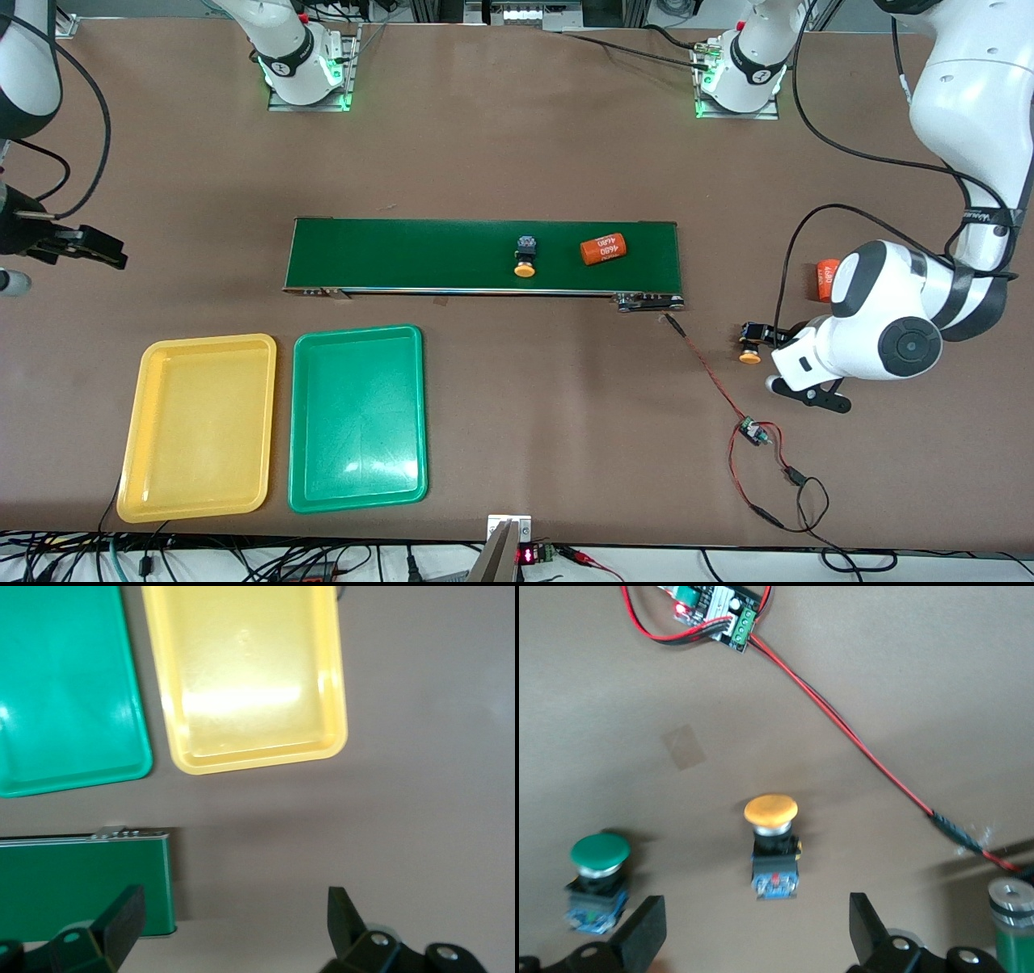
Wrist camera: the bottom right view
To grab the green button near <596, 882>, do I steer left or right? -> For the green button near <596, 882>, it's left.
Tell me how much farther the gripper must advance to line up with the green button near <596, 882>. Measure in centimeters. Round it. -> Estimated 7 centimeters.
